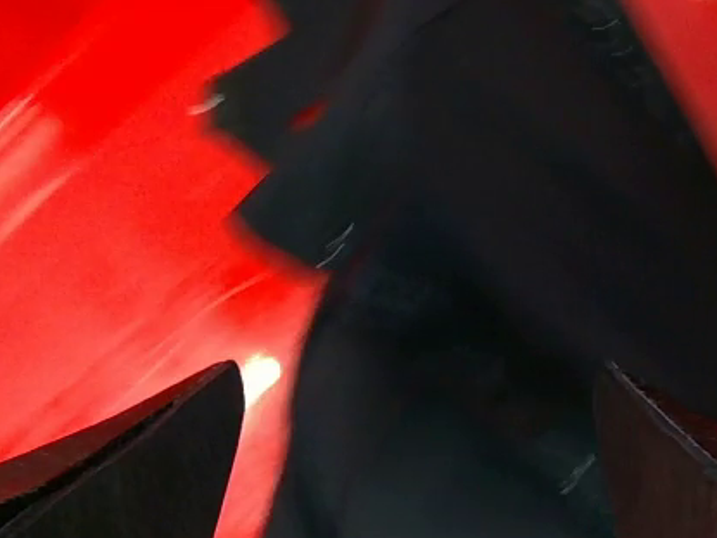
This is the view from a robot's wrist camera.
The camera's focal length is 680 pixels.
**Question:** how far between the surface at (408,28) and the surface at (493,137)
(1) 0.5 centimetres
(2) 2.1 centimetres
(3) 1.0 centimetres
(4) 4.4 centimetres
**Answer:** (4)

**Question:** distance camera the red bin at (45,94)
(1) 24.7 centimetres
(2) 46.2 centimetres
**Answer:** (1)

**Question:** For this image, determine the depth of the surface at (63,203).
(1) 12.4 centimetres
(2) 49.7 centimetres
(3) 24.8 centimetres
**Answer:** (3)

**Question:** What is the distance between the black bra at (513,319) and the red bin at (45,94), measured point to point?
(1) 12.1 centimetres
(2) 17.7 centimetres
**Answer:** (2)

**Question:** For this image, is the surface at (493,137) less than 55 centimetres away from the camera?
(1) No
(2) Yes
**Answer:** (2)

